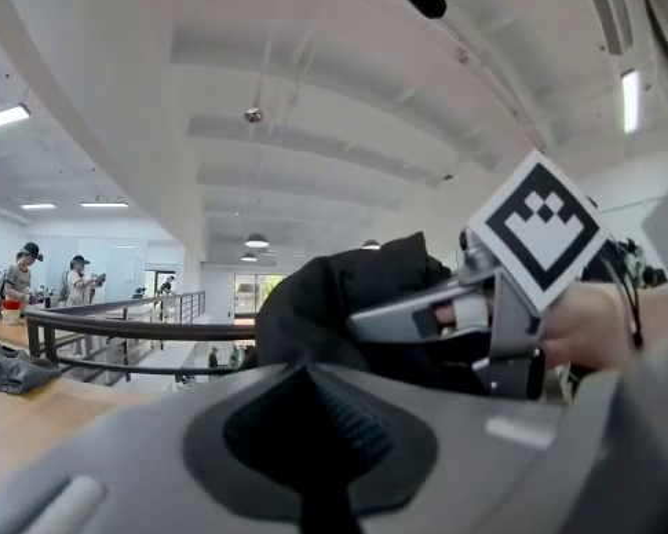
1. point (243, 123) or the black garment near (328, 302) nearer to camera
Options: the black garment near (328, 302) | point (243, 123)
the black garment near (328, 302)
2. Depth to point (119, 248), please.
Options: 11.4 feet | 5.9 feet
11.4 feet
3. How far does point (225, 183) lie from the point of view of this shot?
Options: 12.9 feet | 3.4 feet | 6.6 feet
12.9 feet
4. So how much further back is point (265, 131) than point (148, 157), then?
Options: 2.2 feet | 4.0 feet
4.0 feet
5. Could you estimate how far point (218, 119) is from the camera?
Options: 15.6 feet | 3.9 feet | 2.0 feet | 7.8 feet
7.8 feet
